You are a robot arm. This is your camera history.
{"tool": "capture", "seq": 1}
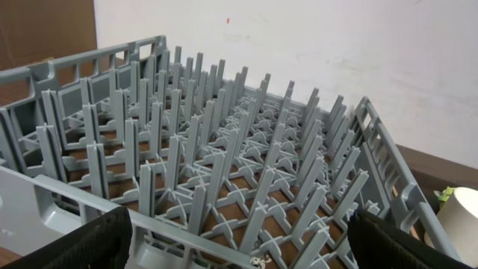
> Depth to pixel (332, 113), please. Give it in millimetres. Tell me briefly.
Estimated at 537mm.
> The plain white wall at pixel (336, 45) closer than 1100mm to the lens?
Yes
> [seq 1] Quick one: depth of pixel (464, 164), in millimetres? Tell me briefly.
About 574mm.
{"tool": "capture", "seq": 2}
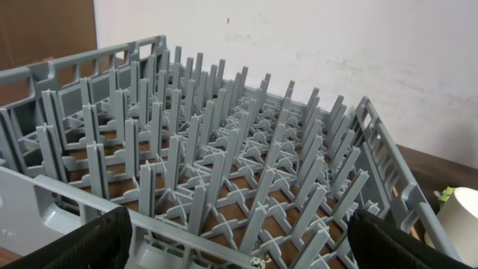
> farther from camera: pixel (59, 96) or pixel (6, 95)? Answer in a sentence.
It would be pixel (59, 96).
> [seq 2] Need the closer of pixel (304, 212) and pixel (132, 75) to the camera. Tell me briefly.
Pixel (304, 212).
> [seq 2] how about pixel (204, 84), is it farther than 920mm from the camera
No
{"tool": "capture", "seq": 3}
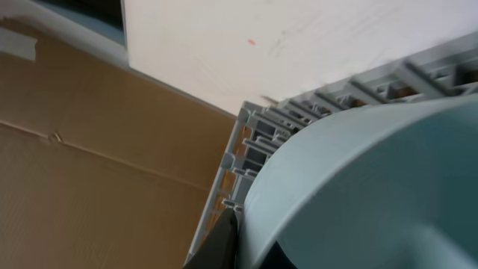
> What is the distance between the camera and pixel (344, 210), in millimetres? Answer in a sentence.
Pixel (344, 210) sits about 123mm away.
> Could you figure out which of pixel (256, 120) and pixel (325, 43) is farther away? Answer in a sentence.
I'd go with pixel (256, 120).
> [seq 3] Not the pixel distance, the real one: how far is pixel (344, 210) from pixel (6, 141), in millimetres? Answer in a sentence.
The distance is about 655mm.
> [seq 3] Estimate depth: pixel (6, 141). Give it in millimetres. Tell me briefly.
Depth: 496mm.
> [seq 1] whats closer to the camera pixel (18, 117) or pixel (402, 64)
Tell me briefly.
Going with pixel (18, 117).
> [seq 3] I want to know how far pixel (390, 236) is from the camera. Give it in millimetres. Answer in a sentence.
It's roughly 135mm from the lens.
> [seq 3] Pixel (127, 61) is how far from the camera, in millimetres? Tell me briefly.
585mm or so.
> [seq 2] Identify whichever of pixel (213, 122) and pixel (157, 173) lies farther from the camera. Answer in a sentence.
The more distant is pixel (213, 122).
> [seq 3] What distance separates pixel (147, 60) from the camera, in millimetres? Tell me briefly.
Roughly 538mm from the viewpoint.
